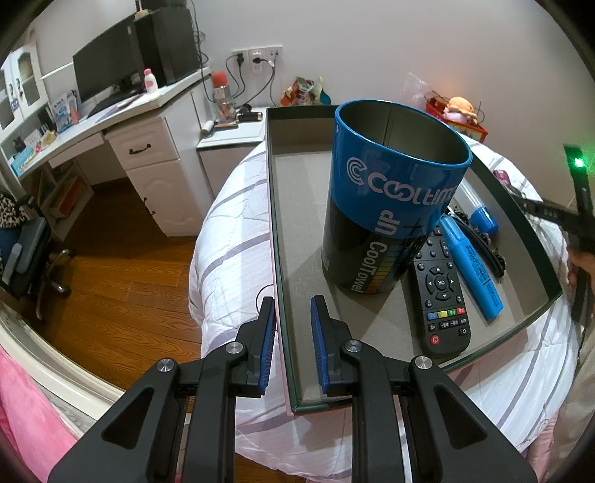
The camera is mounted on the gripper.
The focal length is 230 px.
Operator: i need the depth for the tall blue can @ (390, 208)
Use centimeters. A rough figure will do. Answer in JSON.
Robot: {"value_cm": 8}
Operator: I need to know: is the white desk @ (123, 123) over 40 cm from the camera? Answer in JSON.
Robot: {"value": true}
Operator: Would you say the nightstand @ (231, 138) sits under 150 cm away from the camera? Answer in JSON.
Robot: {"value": true}
